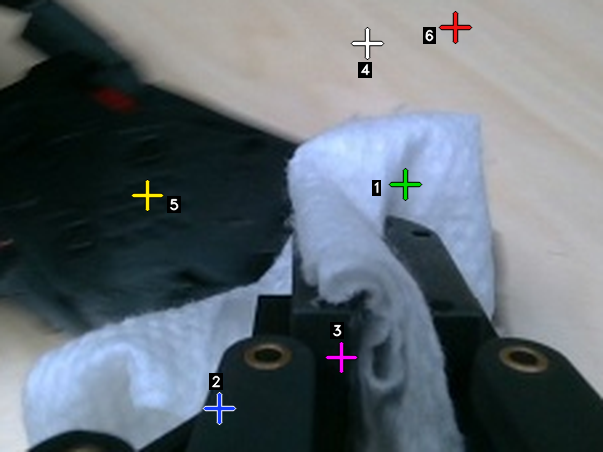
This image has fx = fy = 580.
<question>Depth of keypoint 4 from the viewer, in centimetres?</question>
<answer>20.6</answer>
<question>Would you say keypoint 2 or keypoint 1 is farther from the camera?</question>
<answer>keypoint 1</answer>
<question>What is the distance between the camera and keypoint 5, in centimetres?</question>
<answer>13.8</answer>
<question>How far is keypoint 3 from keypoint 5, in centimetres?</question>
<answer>7.9</answer>
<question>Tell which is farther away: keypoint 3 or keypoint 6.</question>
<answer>keypoint 6</answer>
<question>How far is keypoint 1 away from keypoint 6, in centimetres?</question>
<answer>13.5</answer>
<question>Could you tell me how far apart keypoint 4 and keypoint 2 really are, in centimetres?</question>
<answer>17.1</answer>
